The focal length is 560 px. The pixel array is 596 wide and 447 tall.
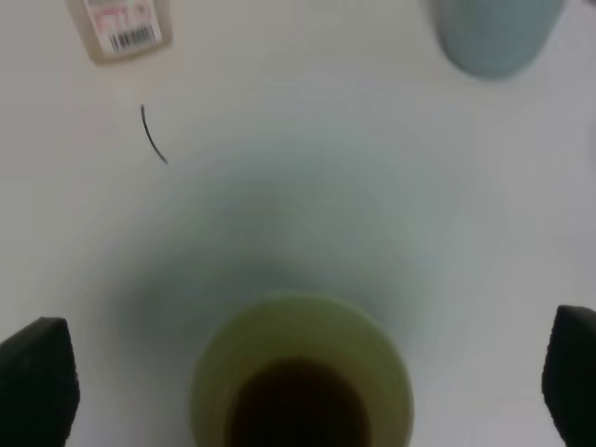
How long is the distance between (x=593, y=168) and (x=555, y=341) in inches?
9.85

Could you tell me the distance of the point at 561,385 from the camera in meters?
0.116

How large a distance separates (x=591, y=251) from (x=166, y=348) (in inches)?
8.94

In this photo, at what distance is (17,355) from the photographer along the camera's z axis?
0.098 m

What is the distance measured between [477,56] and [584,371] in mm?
305

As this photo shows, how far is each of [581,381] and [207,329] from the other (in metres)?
0.200

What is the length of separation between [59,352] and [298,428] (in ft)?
0.542

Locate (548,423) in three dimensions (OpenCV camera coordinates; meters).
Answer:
(0.114, 0.089, 0.256)

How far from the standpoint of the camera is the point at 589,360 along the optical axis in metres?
0.106

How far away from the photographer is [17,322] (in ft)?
0.924

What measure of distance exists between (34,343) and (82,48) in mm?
332

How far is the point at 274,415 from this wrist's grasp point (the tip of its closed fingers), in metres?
0.147

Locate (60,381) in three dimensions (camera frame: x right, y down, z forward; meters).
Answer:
(-0.046, 0.030, 0.111)

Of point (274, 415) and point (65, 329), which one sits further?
point (274, 415)

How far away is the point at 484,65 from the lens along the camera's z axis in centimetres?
37.3

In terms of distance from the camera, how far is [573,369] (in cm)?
11.2

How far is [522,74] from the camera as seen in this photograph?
37.3 centimetres

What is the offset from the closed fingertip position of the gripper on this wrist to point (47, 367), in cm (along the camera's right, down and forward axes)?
(-5.1, -0.5, -1.5)

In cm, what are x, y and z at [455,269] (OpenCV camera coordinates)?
(8.4, 2.2, 29.7)

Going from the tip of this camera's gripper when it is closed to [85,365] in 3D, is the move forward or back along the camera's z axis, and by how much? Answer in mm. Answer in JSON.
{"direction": "forward", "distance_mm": 151}

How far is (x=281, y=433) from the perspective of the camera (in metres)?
0.252

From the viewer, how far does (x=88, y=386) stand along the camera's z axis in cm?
26.6

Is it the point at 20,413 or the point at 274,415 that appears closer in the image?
the point at 20,413
